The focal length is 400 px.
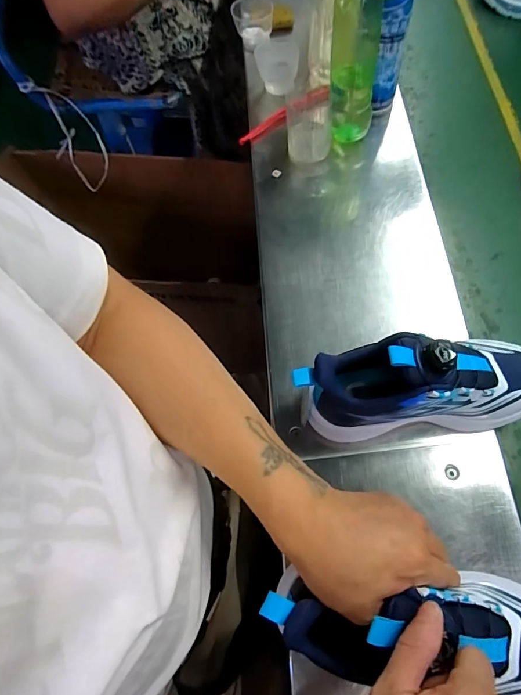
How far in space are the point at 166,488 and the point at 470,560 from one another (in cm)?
28.6

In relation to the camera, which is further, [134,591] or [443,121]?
[443,121]

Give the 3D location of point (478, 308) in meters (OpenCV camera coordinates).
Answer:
(0.284, -0.048, 0.481)

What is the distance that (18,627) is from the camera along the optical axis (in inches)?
8.00

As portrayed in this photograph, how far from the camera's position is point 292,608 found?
25.9cm

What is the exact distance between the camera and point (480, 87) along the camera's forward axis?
652 millimetres

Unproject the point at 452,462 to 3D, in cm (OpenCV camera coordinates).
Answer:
(20.1, 12.0, 37.9)

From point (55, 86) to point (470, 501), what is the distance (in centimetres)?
111.0

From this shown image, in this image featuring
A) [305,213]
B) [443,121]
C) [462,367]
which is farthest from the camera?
[443,121]

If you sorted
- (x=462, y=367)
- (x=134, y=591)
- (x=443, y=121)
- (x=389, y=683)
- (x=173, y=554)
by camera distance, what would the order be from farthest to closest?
(x=443, y=121)
(x=462, y=367)
(x=173, y=554)
(x=134, y=591)
(x=389, y=683)

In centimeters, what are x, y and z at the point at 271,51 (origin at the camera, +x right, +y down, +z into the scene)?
(2.7, -45.6, 66.4)

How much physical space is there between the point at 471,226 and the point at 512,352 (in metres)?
0.238

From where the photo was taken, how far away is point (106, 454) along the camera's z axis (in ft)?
0.875

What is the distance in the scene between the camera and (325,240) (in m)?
0.520

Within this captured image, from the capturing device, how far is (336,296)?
0.482m

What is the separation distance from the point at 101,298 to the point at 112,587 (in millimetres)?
197

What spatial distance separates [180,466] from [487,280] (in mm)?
439

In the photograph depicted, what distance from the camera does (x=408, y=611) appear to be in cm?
24.2

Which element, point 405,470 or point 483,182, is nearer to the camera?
point 405,470

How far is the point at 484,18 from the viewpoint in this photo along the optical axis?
737mm

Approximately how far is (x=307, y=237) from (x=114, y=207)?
0.764 m

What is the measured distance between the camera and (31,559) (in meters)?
0.223

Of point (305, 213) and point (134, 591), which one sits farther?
point (305, 213)
